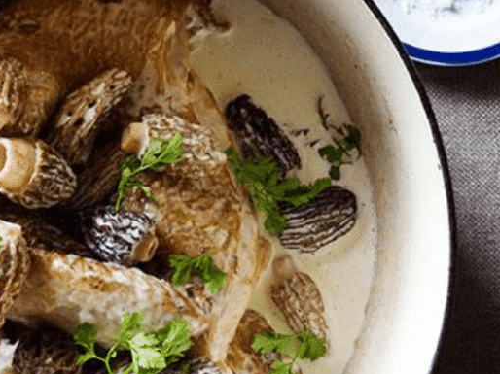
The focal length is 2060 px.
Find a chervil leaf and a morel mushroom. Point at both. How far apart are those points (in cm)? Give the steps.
Chervil leaf: pixel (138, 352), depth ≈ 78.0 cm
Morel mushroom: pixel (3, 277), depth ≈ 76.5 cm
Offset in the image plane ≈ 5.9 cm
Depth offset = 78.0 - 76.5 = 1.5 cm
Distance = √(offset in the image plane² + depth offset²) = √(5.9² + 1.5²) = 6.1 cm
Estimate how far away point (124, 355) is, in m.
0.800
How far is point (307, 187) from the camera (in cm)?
83.2
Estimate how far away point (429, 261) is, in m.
0.794
